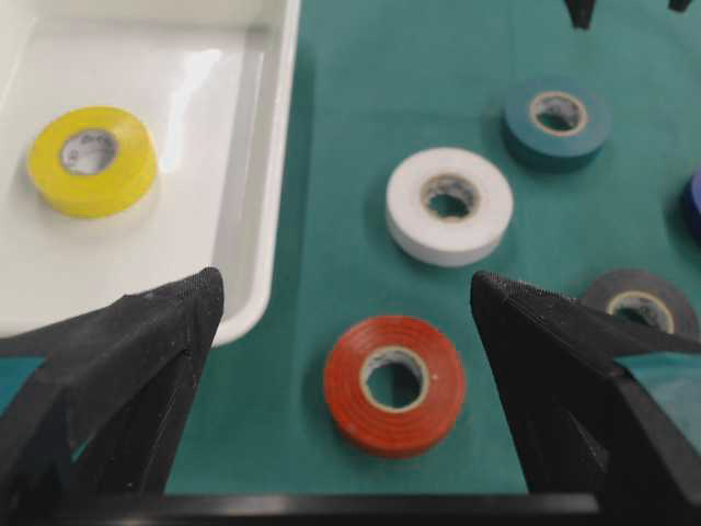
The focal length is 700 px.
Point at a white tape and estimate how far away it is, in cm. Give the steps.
Position in the image: (458, 236)
Edge pixels: (387, 207), (512, 207)
Size in the image = 512 - 387 = 125 px
Actual size ≈ 7.5 cm
Distance = focal length · actual size / size in the image = 700 · 7.5 / 125 = 42.0 cm
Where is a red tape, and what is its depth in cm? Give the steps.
Position in the image: (392, 433)
Edge pixels: (324, 386), (466, 386)
Size in the image = 466 - 324 = 142 px
Actual size ≈ 7.4 cm
Distance = focal length · actual size / size in the image = 700 · 7.4 / 142 = 36.5 cm
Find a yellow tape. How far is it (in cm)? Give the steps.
Position in the image: (93, 164)
Edge pixels: (33, 182), (151, 142)
Size in the image = √((151 - 33)² + (182 - 142)²) = 125 px
Actual size ≈ 7.4 cm
Distance = focal length · actual size / size in the image = 700 · 7.4 / 125 = 41.4 cm
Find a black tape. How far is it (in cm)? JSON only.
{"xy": [631, 295], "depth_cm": 39.2}
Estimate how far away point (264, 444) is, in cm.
36.6
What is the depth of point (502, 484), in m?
0.358
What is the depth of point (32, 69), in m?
0.491
